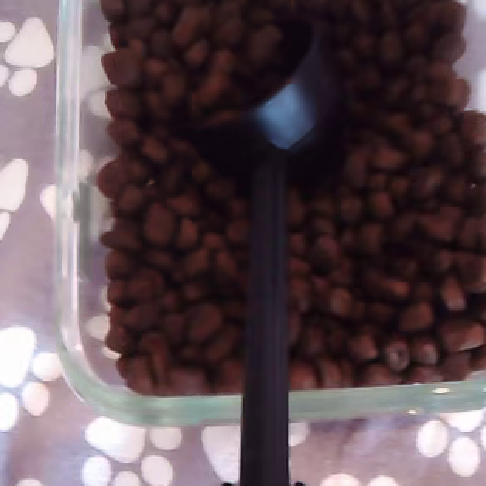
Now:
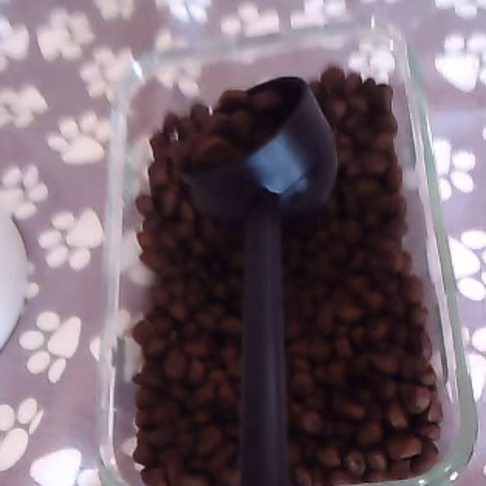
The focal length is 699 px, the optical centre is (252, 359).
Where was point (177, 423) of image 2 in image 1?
[161, 299]
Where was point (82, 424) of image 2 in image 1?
[34, 297]
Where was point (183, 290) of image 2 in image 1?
[163, 123]
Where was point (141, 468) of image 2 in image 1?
[116, 356]
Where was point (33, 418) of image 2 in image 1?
out of view
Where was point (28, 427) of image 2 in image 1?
out of view
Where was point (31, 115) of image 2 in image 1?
out of view
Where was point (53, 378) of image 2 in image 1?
out of view
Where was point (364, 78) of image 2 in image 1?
out of view
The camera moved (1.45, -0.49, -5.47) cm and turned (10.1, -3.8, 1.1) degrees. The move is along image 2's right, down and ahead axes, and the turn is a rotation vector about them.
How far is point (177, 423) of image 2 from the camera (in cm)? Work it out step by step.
Same point in image 1: (161, 299)
Lens distortion: small
Corrected for the turn = (161, 299) rotated by (-10.1, 3.8, -1.1) degrees = (208, 424)
Disparity in x = 208 − 177 = 31 px
Pixels from centre = 208 − 252 = -44 px
Depth = (focal length × move right − pixels from centre × move ahead) / disparity = (699 × 1.45 − (-44) × (-5.47)) / 31 = (1013.55 − 240.68) / 31 = 772.87 / 31 = 24.9 cm
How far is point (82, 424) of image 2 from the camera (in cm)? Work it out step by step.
Same point in image 1: (34, 297)
Lens distortion: small
Corrected for the turn = (34, 297) rotated by (-10.1, 3.8, -1.1) degrees = (84, 424)
Disparity in x = 84 − 82 = 2 px, too small to triangulate
Estimated depth ≈ 28.5 cm
